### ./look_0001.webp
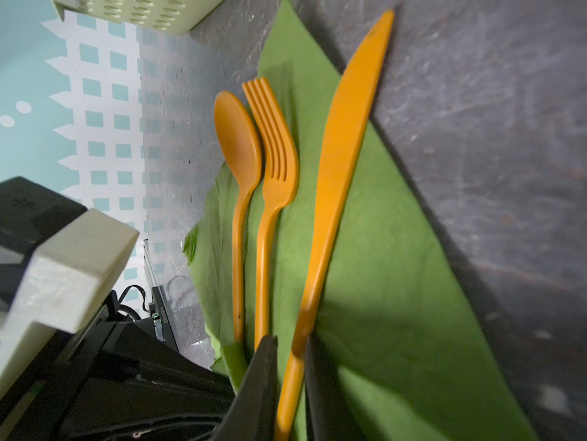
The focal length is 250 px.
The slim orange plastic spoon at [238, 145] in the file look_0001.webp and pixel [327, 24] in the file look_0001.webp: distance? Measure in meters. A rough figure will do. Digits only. 0.06
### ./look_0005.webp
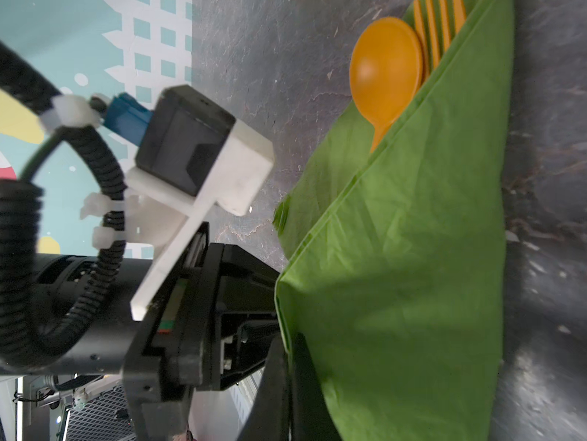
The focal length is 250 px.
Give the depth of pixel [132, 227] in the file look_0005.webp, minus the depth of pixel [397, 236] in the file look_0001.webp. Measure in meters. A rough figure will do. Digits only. 0.05
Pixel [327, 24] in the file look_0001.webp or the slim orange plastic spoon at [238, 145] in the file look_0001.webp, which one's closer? pixel [327, 24] in the file look_0001.webp
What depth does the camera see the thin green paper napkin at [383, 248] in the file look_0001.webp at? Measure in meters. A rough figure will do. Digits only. 0.07
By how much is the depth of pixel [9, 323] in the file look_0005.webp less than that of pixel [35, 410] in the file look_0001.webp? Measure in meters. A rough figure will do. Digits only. 0.04
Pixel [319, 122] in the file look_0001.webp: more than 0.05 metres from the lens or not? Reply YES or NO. YES.
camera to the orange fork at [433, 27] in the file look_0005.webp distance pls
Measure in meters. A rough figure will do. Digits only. 0.10
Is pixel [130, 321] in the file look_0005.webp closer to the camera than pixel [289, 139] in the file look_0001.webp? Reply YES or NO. NO.
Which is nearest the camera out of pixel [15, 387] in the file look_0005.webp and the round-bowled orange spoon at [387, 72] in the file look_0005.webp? round-bowled orange spoon at [387, 72] in the file look_0005.webp
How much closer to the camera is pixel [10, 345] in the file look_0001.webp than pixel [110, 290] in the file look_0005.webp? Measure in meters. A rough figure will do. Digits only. 0.04
